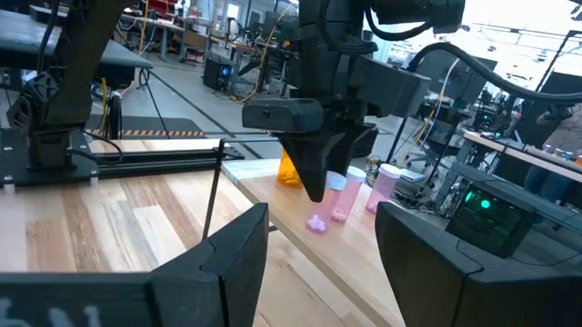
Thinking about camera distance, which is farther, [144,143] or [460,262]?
[144,143]

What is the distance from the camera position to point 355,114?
27.1 centimetres

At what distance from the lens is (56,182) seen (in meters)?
0.475

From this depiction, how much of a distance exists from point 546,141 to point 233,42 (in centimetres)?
421.0

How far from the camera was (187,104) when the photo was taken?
386.7 centimetres

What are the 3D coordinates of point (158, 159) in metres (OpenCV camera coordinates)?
(-0.300, -0.012, 0.642)

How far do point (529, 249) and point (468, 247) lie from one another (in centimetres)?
328.0

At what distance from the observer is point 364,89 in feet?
0.818

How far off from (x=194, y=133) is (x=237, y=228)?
3157 millimetres

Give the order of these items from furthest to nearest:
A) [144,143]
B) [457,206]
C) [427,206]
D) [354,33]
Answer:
[427,206], [457,206], [144,143], [354,33]

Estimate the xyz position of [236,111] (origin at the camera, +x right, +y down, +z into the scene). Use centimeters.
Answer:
(-84.2, -77.1, 423.8)

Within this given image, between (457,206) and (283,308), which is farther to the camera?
(457,206)

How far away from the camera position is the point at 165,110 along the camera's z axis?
3.464 m

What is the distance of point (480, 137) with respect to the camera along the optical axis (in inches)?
95.74

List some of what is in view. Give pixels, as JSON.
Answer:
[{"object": "shelf", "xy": [272, 196]}]

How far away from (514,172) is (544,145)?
0.310m

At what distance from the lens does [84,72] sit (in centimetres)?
42.3

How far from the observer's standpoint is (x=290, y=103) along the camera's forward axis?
0.203 m
